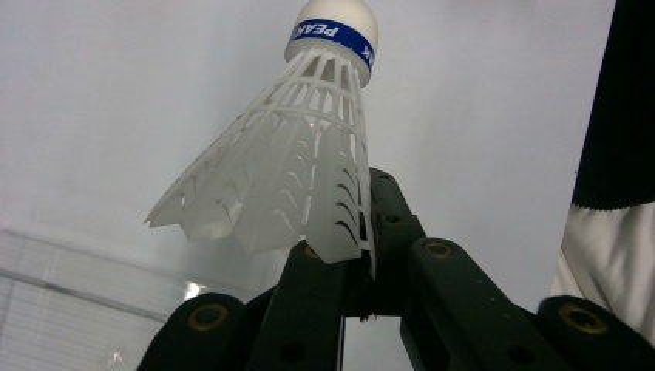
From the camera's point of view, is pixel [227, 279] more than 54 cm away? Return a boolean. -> False
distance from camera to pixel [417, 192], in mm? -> About 257 mm
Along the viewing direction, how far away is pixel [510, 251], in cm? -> About 25.3 cm
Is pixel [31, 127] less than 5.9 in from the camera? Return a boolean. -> False
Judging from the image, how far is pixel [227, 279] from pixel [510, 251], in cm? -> About 21.8 cm
